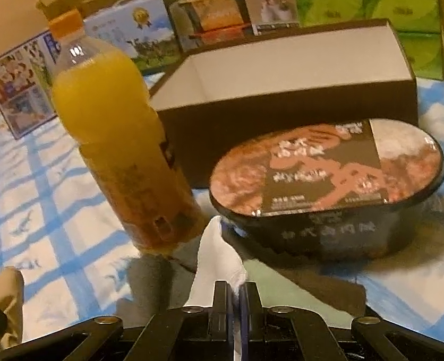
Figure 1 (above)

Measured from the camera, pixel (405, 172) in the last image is 29.9 centimetres away.
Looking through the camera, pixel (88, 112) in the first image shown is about 33.3 centimetres away.
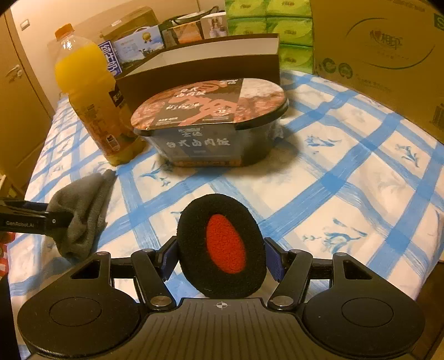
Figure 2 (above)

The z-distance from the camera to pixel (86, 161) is 37.8 centimetres.
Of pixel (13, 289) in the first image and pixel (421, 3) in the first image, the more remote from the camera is pixel (421, 3) in the first image.
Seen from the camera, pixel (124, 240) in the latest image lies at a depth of 23.4 centimetres.
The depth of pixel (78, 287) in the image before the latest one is 42.5 centimetres.
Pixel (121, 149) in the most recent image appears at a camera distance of 32.4 centimetres.
